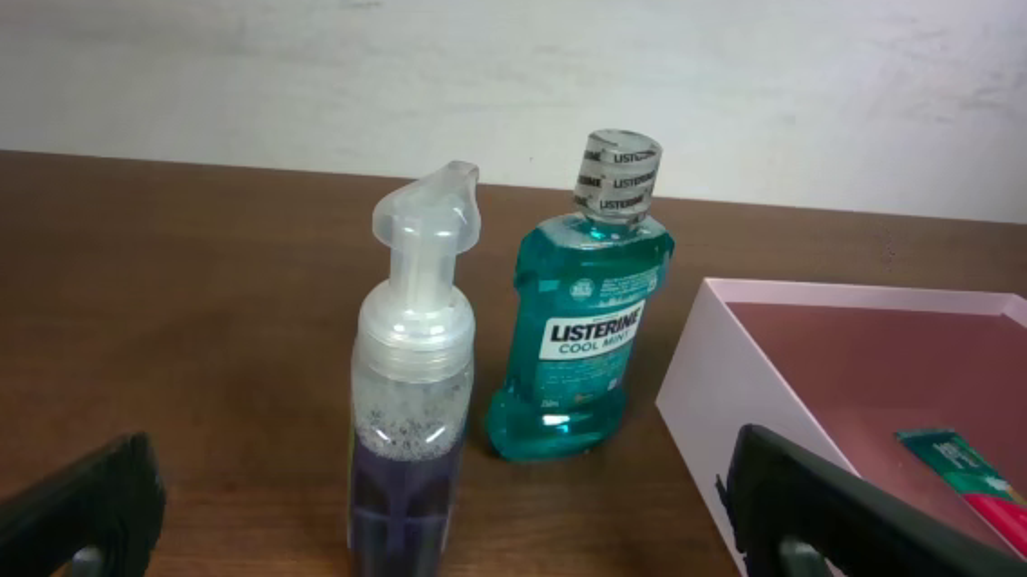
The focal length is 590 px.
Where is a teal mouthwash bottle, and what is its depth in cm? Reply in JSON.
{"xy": [595, 252], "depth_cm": 24.7}
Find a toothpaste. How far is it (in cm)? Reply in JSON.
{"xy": [941, 447], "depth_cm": 33.6}
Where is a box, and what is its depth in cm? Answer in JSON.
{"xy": [843, 366], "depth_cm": 34.8}
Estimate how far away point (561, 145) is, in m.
0.61
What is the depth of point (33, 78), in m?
0.55
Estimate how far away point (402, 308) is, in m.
0.20
